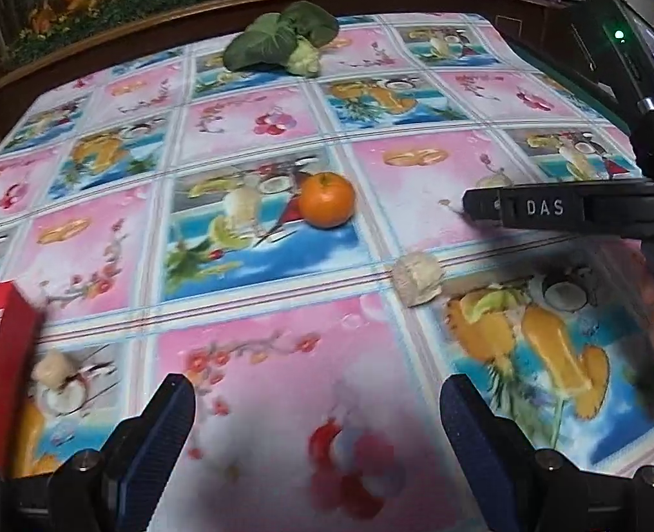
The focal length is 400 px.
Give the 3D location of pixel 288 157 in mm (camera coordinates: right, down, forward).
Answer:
(-30, -86, 307)

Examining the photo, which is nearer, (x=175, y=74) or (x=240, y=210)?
(x=240, y=210)

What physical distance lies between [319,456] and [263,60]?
1.425 ft

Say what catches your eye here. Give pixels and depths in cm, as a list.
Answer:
- pale beige chunk (417, 277): 19.1 cm
- loose round orange (327, 200): 23.2 cm
- red-rimmed white tray (13, 347): 16.9 cm
- glossy pink-and-blue tablecloth (258, 366): 18.7 cm

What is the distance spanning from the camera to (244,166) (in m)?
0.303

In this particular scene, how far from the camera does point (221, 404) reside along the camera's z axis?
17.3 cm

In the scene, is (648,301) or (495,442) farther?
(648,301)

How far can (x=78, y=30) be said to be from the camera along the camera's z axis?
37.64 inches

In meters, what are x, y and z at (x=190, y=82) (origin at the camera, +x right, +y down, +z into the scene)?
(-0.176, -0.240, 0.457)

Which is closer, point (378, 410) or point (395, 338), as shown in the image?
point (378, 410)

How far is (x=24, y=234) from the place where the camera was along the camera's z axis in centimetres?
27.5

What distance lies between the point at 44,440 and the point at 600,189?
279mm

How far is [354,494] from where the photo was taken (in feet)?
0.465

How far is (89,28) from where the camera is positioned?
0.965m

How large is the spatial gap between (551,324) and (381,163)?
0.562 feet

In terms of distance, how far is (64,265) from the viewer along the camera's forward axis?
0.805 ft

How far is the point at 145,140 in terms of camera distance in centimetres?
35.8

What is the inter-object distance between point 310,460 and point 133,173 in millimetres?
283
